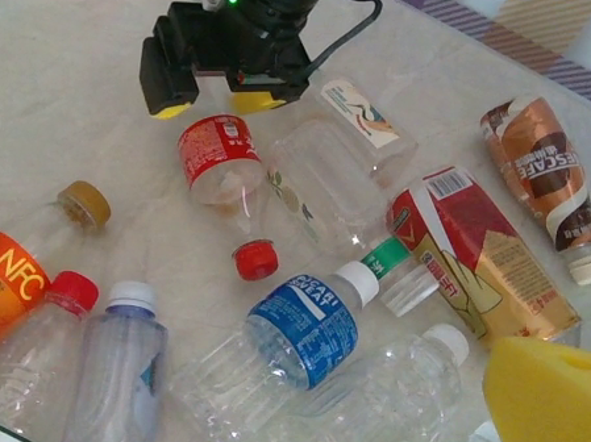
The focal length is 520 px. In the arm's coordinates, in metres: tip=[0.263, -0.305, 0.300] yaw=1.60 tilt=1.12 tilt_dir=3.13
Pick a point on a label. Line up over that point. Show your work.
Label: at (303, 308)
Where the gripper would land: below the image
Gap right in the image: about 0.070 m
Gap up in the image: about 0.102 m
Image right, in the arm's axes = (cos(yaw), sin(yaw)) = (cos(1.60), sin(1.60)) = (-0.029, 1.000)
Image up, in the arm's axes = (-sin(yaw), cos(yaw)) = (-1.000, -0.029)
Move = gap right * image right + gap up * image up = 0.070 * (-0.029, 1.000) + 0.102 * (-1.000, -0.029) = (-0.104, 0.067) m
Goal = tip + move = (0.263, -0.305) + (-0.104, 0.067) = (0.159, -0.238) m
Length of the move = sqrt((-0.104)^2 + 0.067^2) = 0.124 m
Already lined up (within 0.02 m)? 0.124 >= 0.02, so no
